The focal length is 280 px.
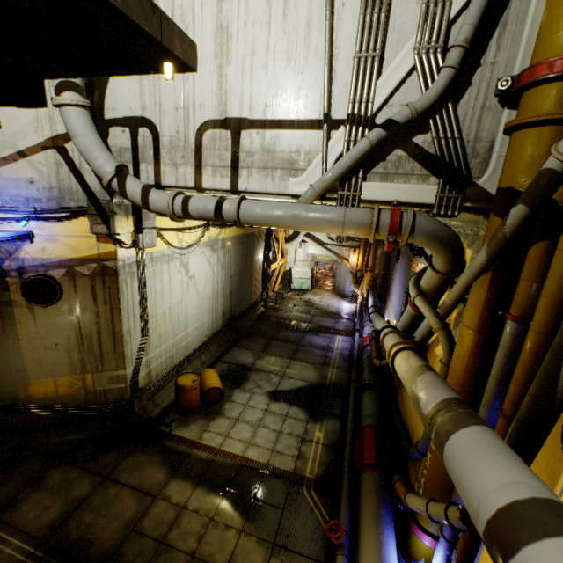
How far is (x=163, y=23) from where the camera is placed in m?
2.15

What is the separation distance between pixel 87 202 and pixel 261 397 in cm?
831

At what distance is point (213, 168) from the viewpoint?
5.93 meters

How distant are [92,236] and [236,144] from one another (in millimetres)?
4355

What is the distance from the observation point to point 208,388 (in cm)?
972

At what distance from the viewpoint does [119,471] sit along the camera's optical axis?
7.37 meters

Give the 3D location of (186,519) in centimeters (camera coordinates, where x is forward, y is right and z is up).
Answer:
(641, -215, -542)

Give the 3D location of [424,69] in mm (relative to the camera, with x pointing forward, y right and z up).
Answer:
(4445, 2257, 3355)

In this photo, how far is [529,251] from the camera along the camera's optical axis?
147 inches

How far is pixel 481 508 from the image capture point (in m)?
1.64

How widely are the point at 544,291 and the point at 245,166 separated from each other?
5.14 meters

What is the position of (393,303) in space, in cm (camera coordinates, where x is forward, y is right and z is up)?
(1492, 595, -114)

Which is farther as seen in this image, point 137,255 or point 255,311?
point 255,311

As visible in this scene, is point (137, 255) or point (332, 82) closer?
point (332, 82)

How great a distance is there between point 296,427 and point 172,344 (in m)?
5.19

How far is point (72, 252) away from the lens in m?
7.00

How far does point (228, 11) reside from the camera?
5.15 m

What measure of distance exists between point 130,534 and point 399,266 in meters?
14.2

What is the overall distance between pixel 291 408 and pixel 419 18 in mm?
10547

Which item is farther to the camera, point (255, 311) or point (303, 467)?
point (255, 311)

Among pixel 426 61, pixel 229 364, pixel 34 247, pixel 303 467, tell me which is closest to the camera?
pixel 426 61

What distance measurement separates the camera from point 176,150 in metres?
6.07

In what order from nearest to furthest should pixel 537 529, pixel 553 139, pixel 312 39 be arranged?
pixel 537 529 < pixel 553 139 < pixel 312 39
